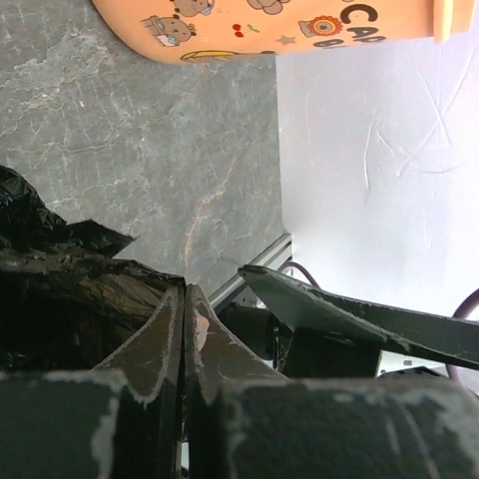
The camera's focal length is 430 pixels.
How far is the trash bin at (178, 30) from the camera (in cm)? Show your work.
Physical size ≈ 24.0 cm
Edge pixels: (115, 31), (463, 31)
Size in pixels = 463 - 115 = 348 px
Depth = focal length × physical size / size in pixels = 430 × 24.0 / 348 = 29.7 cm
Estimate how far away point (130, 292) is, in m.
0.153
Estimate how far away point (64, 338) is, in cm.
15.8
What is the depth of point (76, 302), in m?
0.156
